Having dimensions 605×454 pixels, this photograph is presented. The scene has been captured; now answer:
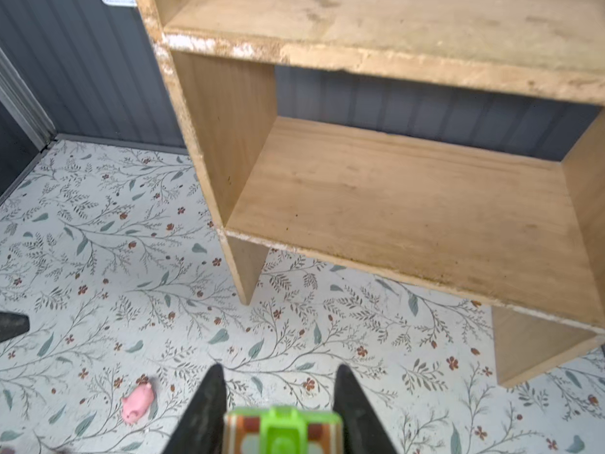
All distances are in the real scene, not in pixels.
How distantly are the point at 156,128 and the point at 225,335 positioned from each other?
19.32 inches

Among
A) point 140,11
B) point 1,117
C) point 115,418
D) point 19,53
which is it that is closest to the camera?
point 140,11

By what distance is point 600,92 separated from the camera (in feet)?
0.54

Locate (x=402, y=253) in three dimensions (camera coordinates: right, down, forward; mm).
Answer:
(102, 24, 355)

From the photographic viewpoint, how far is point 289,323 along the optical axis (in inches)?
21.04

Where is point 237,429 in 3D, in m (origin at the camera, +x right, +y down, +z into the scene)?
(-0.014, 0.040, 0.074)

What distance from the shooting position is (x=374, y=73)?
0.18 metres

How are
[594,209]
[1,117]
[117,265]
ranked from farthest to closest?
[1,117], [117,265], [594,209]

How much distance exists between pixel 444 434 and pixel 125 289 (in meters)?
0.52

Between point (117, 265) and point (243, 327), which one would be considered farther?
point (117, 265)

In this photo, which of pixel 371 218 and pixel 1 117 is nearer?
pixel 371 218

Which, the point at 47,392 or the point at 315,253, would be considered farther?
the point at 47,392

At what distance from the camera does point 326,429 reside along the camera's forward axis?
0.07 meters

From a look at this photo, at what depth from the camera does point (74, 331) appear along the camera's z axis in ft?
1.72

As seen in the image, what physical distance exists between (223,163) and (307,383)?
32.4 centimetres

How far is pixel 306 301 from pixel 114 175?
504 millimetres

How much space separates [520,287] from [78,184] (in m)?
0.80

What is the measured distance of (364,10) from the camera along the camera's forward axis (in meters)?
0.20

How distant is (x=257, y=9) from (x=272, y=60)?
0.138 feet

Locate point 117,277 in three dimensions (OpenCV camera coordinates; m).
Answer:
(-0.331, 0.083, 0.573)

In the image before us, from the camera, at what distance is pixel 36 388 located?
47.9 cm

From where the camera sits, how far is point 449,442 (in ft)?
1.50

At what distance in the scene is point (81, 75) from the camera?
2.153 feet
